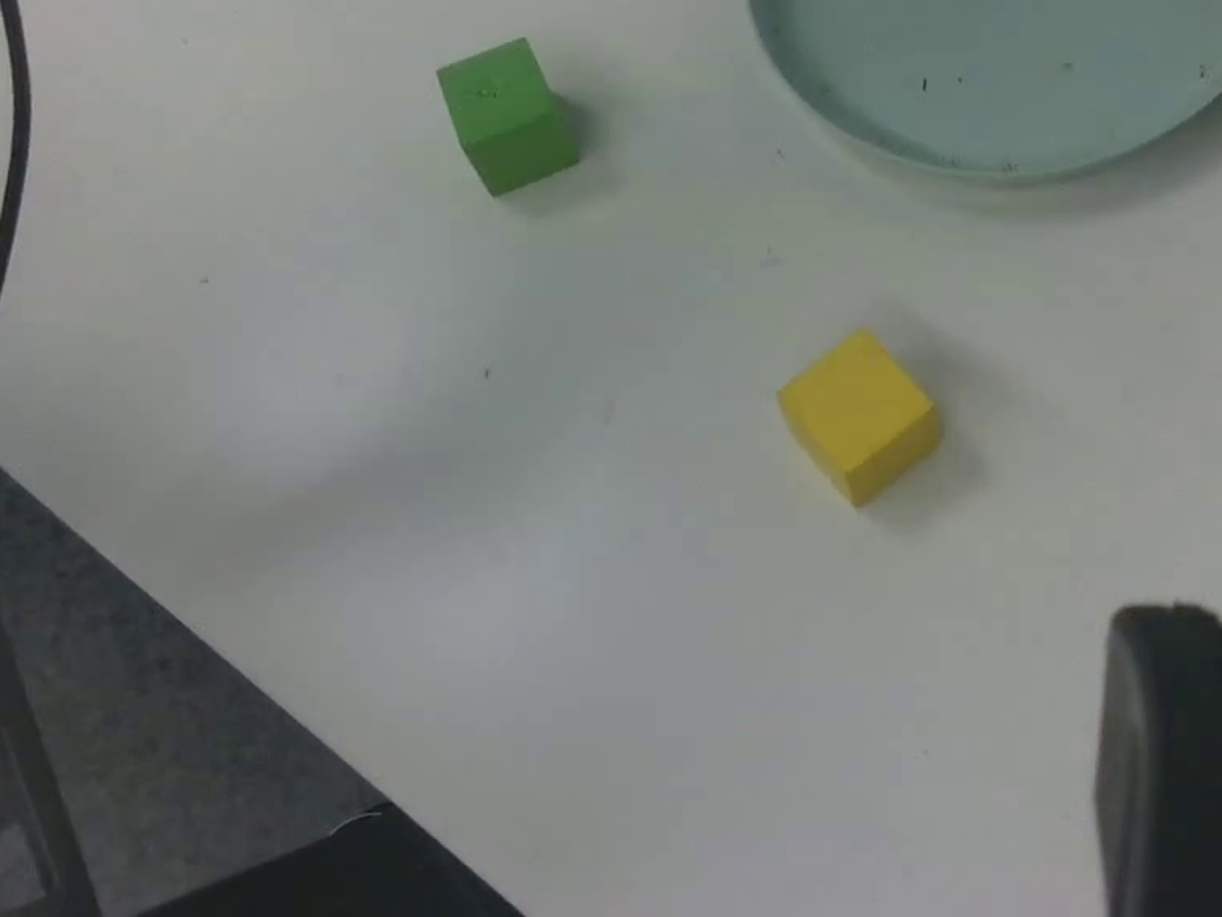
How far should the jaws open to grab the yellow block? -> I'd say 3.7 centimetres.
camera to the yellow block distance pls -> I'd estimate 43.8 centimetres.
